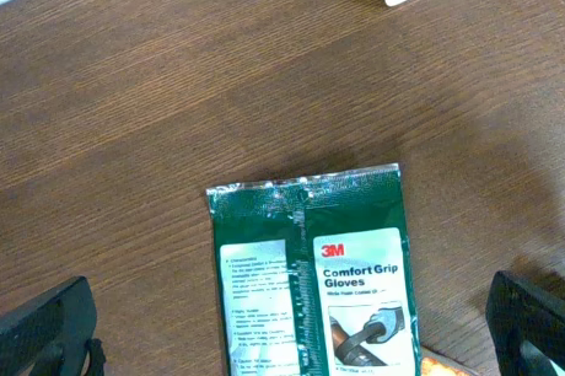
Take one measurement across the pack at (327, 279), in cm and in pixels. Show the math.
True size ≈ 13.3 cm
Opposite edges: (220, 292), (410, 269)
Size in pixels = sqrt((410 - 220)^2 + (292 - 269)^2) = 191 px
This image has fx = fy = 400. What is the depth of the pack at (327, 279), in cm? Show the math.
Depth = focal length * true size / size in pixels = 400 * 13.3 / 191 = 27.9 cm
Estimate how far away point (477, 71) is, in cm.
32.2
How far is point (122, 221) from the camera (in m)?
0.305
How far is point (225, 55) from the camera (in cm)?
32.3
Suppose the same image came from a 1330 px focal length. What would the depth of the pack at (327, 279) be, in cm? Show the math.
Depth = focal length * true size / size in pixels = 1330 * 13.3 / 191 = 92.6 cm
